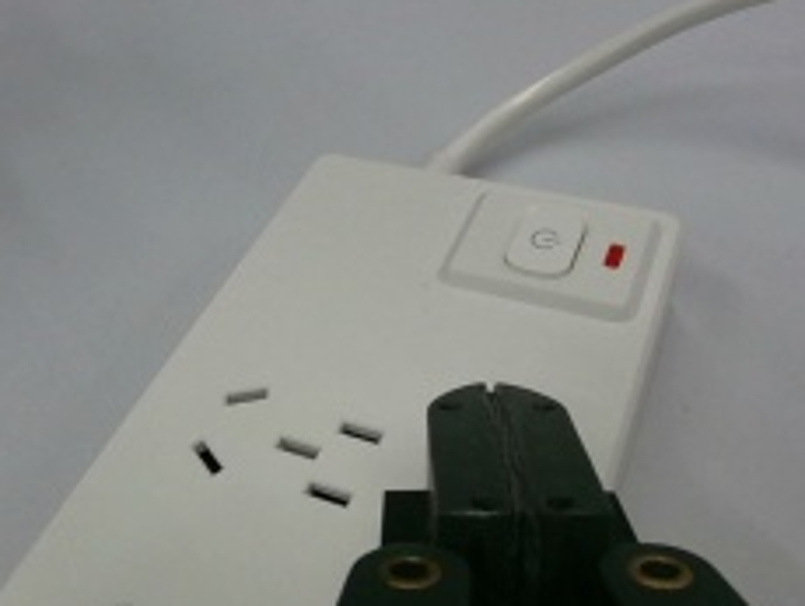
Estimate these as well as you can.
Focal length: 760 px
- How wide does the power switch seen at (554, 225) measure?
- approximately 1.2 centimetres
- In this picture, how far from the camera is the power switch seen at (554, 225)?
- approximately 15.2 centimetres
